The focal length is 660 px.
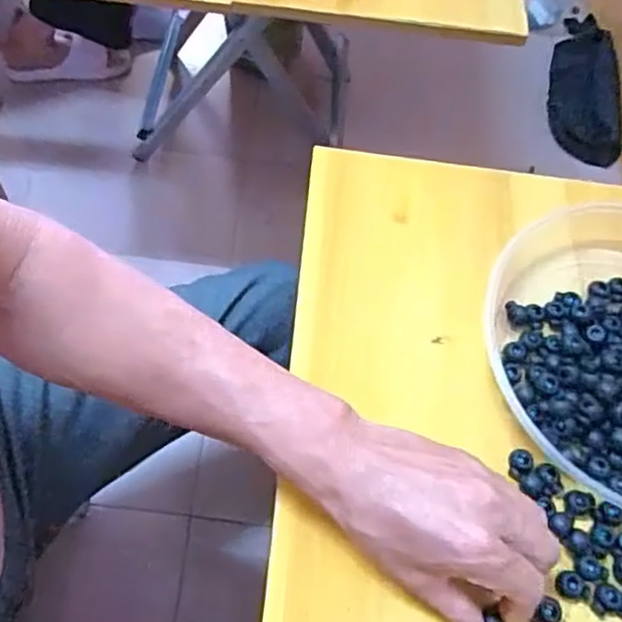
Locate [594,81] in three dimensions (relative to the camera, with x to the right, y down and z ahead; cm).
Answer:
(56.0, -45.5, 130.6)

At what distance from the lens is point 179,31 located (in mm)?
1173

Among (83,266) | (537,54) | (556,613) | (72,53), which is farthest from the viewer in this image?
(537,54)

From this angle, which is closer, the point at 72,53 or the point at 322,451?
the point at 322,451

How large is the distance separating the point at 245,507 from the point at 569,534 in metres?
0.54

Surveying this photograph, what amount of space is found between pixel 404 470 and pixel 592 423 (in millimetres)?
154

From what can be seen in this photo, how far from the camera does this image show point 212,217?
3.790 feet

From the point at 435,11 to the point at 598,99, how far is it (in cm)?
80.1

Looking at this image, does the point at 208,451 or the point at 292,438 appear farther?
the point at 208,451

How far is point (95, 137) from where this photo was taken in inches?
48.26

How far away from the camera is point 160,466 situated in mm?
904

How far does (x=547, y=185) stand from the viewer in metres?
0.56

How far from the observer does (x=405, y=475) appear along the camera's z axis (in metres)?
0.38

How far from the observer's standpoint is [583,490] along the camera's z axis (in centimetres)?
45.5

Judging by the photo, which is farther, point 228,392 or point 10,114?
point 10,114

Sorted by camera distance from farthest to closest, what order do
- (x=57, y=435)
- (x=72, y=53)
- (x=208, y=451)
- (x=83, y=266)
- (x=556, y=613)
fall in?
(x=72, y=53), (x=208, y=451), (x=57, y=435), (x=556, y=613), (x=83, y=266)

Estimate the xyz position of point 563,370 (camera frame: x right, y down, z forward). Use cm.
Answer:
(17.3, 4.0, 47.4)

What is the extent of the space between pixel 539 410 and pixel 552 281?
124 mm

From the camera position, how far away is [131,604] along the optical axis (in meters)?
0.86

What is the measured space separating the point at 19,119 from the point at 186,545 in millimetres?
828

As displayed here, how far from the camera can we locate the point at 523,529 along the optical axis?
37.6 cm

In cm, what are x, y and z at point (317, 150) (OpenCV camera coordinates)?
(0.5, -13.8, 56.2)

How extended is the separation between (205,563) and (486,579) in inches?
23.56
